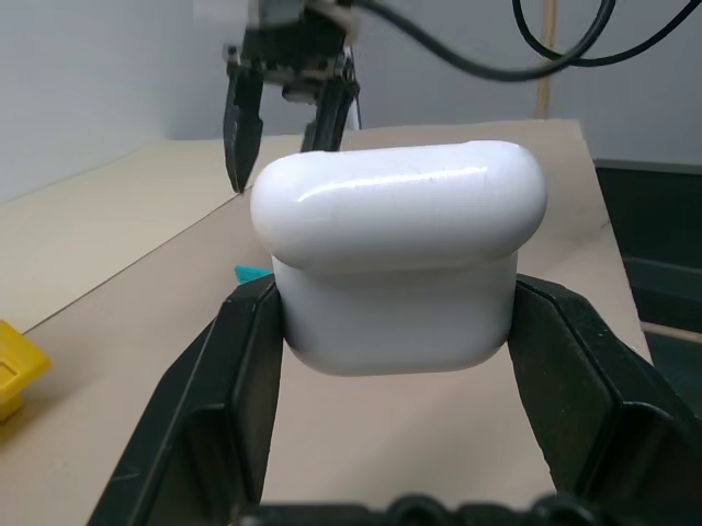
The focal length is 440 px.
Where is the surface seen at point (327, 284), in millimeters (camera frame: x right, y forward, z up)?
(-5, 82, -3)

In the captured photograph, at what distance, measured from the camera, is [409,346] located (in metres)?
0.088

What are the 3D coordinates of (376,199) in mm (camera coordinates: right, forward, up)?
(4, 69, 11)

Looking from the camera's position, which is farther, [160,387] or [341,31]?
[341,31]

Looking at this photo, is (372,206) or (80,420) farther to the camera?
(80,420)

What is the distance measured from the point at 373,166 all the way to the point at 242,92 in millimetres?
191

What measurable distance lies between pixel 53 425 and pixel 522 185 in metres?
0.241

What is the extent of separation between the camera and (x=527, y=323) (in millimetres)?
85

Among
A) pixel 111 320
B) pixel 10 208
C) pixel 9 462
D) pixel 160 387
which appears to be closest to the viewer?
pixel 160 387

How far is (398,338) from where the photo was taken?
87 mm

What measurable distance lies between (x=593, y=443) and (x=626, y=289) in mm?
223

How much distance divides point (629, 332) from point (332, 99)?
0.637ft

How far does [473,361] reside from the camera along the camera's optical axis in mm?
89

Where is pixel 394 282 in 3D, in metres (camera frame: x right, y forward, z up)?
(0.008, 0.082, -0.003)

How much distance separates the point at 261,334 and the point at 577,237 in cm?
29.4

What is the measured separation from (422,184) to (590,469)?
5.0cm

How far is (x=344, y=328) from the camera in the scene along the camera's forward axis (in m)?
0.086

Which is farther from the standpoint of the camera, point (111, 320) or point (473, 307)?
point (111, 320)

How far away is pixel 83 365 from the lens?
24.9cm

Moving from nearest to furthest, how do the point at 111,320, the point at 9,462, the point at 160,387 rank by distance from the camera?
the point at 160,387 < the point at 9,462 < the point at 111,320

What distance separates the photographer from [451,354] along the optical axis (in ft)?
0.290

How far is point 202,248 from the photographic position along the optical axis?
0.378 metres

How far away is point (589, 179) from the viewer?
15.77 inches
